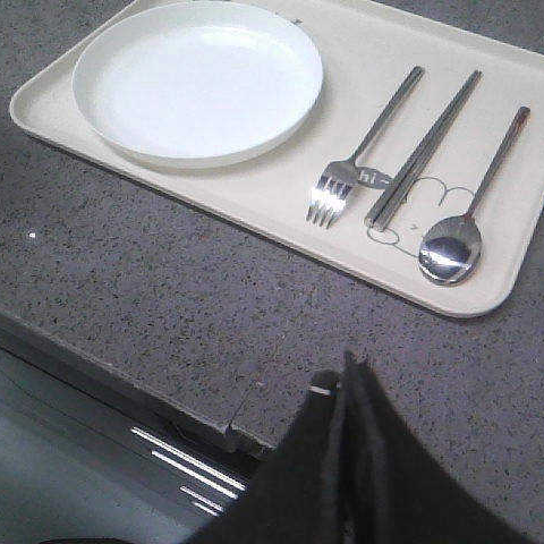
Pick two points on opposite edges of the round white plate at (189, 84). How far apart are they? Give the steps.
True span ≈ 18.1 cm
Opposite edges: (73, 84), (321, 84)
Span in pixels = 321 − 73 = 248 px
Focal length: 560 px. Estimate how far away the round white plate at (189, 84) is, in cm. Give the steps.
Distance = focal length × true span ÷ span in pixels = 560 × 18.1 ÷ 248 = 40.9 cm
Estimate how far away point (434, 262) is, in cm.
34.4
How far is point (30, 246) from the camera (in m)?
0.35
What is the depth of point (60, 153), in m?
0.39
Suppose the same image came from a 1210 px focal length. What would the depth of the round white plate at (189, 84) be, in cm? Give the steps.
Distance = focal length × true span ÷ span in pixels = 1210 × 18.1 ÷ 248 = 88.3 cm
